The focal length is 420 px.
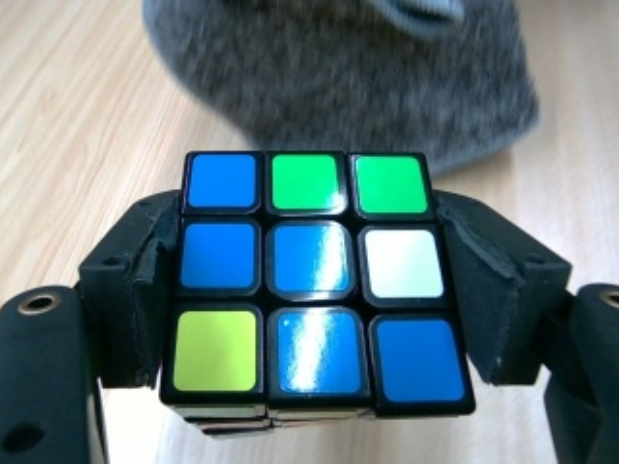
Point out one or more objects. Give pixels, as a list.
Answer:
- scrambled puzzle cube (312, 277)

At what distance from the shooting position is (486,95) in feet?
0.73

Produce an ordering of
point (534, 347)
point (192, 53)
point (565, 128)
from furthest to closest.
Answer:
1. point (565, 128)
2. point (192, 53)
3. point (534, 347)

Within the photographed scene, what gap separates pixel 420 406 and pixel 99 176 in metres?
0.26

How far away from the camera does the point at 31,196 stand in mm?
269

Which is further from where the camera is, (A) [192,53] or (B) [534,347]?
(A) [192,53]

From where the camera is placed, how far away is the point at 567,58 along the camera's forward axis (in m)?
0.25

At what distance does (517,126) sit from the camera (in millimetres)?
223

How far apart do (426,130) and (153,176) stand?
16.4 centimetres

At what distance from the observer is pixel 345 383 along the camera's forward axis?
6.8 centimetres

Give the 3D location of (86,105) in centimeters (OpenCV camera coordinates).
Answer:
(-17.4, -9.9, 31.1)

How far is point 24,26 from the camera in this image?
0.40 metres

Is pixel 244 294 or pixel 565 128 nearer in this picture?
pixel 244 294

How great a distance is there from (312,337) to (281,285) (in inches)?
0.43

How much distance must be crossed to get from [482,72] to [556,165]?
59 mm

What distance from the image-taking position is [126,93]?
12.15 inches

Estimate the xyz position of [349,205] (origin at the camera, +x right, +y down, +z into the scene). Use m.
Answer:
(0.008, -0.006, 0.091)

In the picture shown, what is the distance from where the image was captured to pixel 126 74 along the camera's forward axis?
12.67 inches
